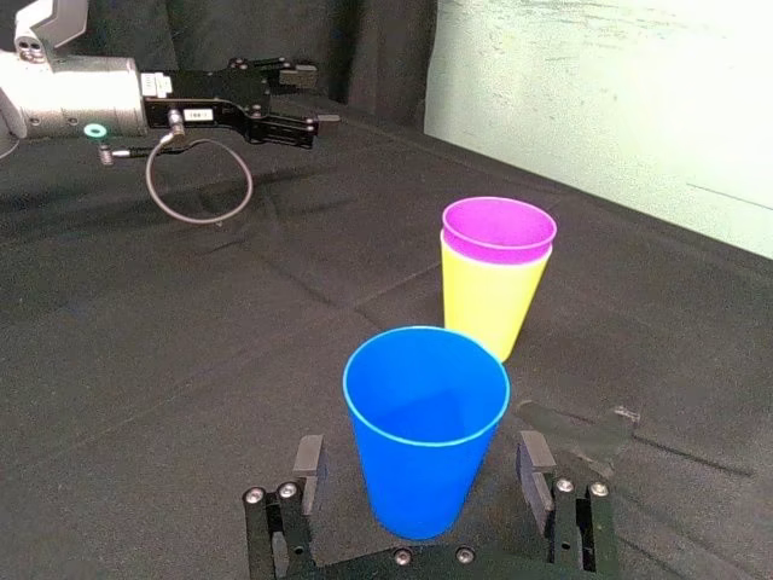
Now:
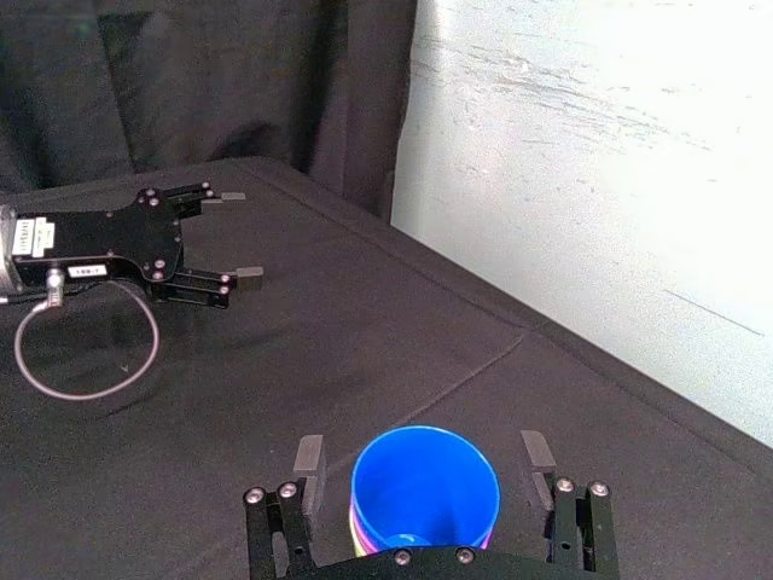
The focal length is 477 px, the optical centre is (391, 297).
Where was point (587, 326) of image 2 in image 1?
hidden
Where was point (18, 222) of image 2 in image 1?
[142, 75]
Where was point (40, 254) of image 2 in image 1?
[163, 96]
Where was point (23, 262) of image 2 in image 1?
[151, 101]
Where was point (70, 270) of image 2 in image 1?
[185, 112]
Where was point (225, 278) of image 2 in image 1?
[309, 121]
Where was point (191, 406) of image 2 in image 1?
[278, 245]
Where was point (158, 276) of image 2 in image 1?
[257, 115]
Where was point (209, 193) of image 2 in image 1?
[286, 65]
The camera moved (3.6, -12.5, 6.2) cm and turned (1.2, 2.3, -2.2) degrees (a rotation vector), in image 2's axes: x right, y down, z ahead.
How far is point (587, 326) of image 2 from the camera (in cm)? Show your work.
In image 1: hidden, so can't triangulate
Depth ≈ 76.2 cm
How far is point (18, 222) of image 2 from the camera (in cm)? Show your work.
In image 1: (142, 75)
Lens distortion: small
With the camera's turn undone = (142, 75) rotated by (-1.2, -2.3, 2.2) degrees = (128, 73)
Shift in y = 73 − 222 = -149 px
Pixels from centre = 73 − 297 = -224 px
Depth = (focal length × move down − pixels from centre × move ahead) / shift = (477 × (-12.5) − (-224) × 6.2) / (-149) = (-5962.5 − (-1388.8)) / (-149) = -4573.7 / (-149) = 30.7 cm
